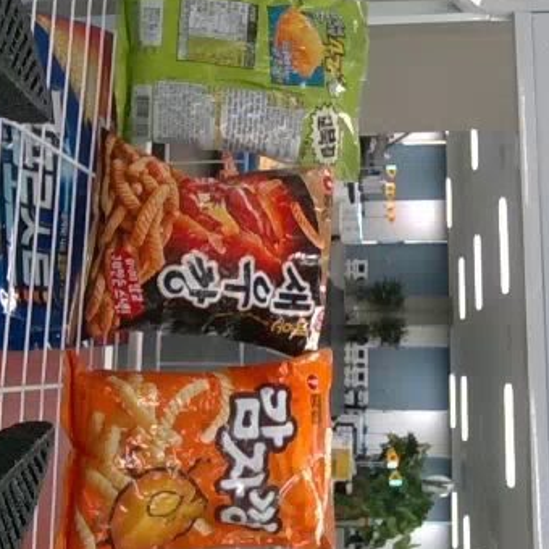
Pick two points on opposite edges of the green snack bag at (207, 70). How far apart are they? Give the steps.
Physical size ≈ 21.2 cm
Endpoints: (118, 59), (360, 89)
Apparent size = √((360 − 118)² + (89 − 59)²) = 244 px
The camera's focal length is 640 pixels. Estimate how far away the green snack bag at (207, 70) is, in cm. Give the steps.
Depth = focal length × physical size / apparent size = 640 × 21.2 / 244 = 55.6 cm
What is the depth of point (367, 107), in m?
2.202
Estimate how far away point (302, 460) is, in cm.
50.7
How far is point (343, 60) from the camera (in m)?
0.556
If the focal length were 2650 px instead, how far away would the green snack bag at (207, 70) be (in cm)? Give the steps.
Depth = focal length × physical size / apparent size = 2650 × 21.2 / 244 = 230.2 cm
